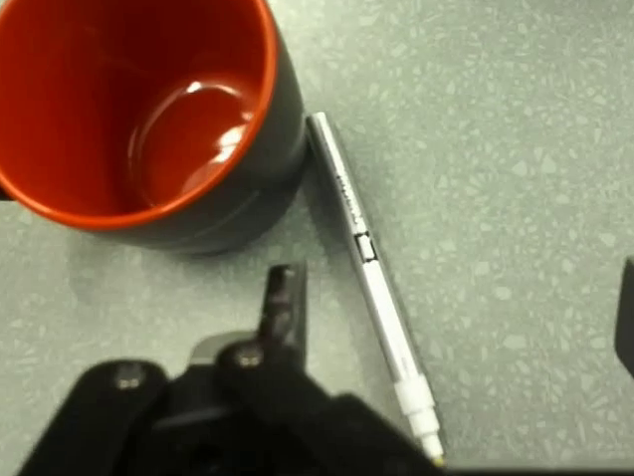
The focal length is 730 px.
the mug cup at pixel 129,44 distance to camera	24.3 cm
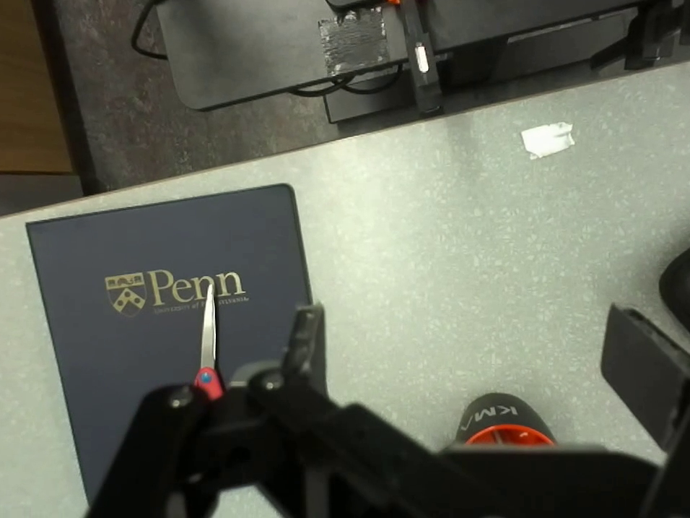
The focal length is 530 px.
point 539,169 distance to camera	45.4 cm
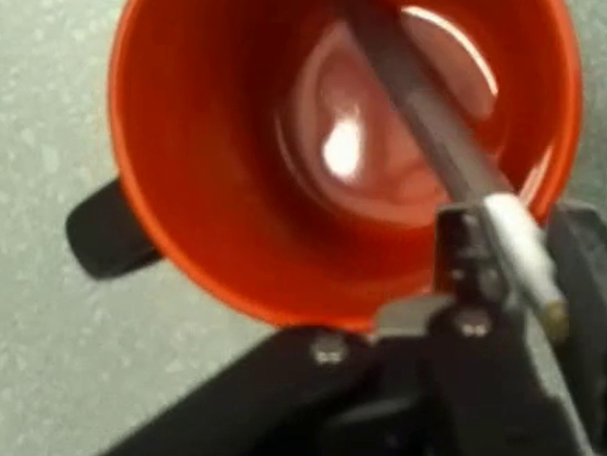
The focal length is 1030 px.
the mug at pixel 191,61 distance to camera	21.5 cm
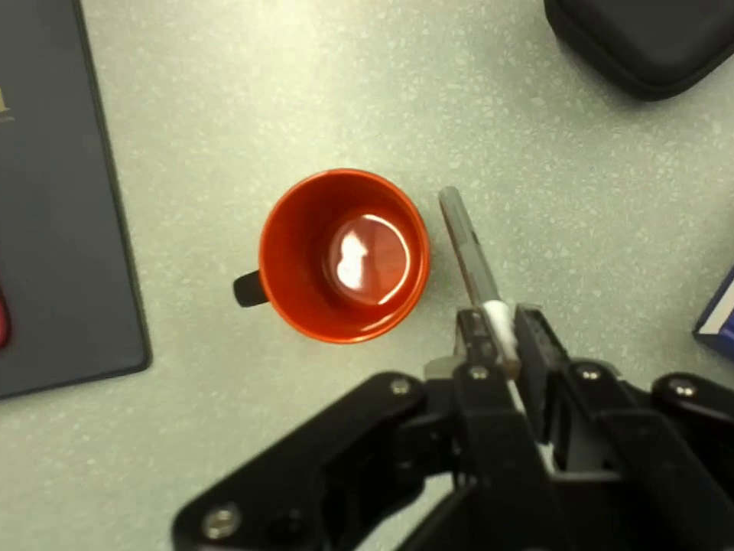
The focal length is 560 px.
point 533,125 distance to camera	34.7 cm
